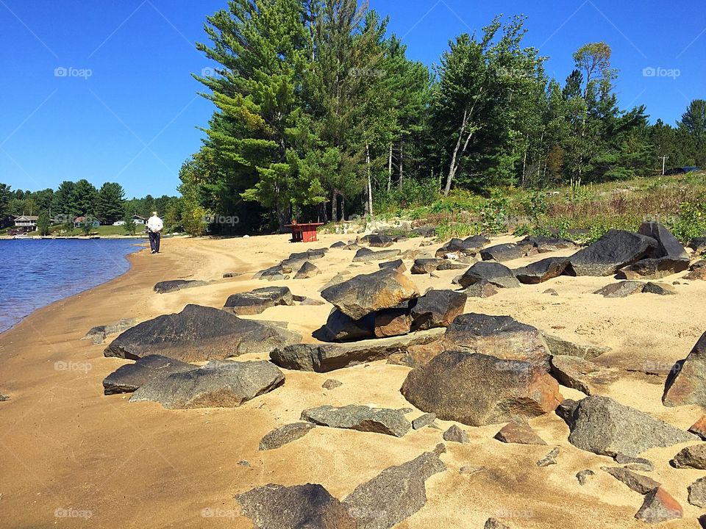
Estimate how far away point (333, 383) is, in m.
4.461
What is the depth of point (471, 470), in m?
2.875
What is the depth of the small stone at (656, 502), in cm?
232.2
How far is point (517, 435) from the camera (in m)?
3.205
